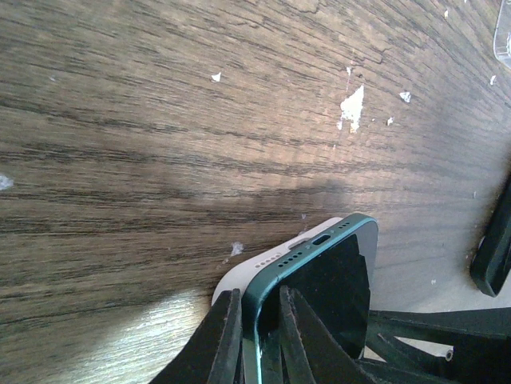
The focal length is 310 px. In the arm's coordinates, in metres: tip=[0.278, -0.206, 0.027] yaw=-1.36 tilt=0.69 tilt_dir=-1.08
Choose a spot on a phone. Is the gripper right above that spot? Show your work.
Phone: at (323, 267)
Where the gripper would land: (260, 308)
Gap right in the image ≈ 0.027 m
Gap up in the image ≈ 0.006 m
Image right, in the arm's axes = (cos(yaw), sin(yaw)) = (cos(-1.36), sin(-1.36)) = (0.209, -0.978)
Image up, in the arm's axes = (-sin(yaw), cos(yaw)) = (0.978, 0.209)
Move = gap right × image right + gap up × image up = 0.027 × (0.209, -0.978) + 0.006 × (0.978, 0.209) = (0.012, -0.025) m
Goal = tip + move = (0.278, -0.206) + (0.012, -0.025) = (0.290, -0.231) m
Distance to move = √(0.012² + (-0.025)²) = 0.028 m
Lined up (within 0.02 m)? 0.028 ≥ 0.02, so no
